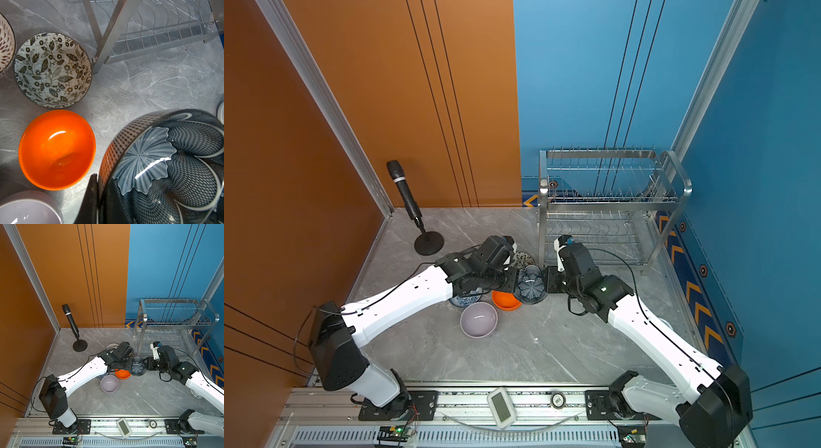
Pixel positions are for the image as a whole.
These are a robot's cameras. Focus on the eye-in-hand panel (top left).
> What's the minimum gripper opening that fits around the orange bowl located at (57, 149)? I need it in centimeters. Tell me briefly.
About 11.0cm.
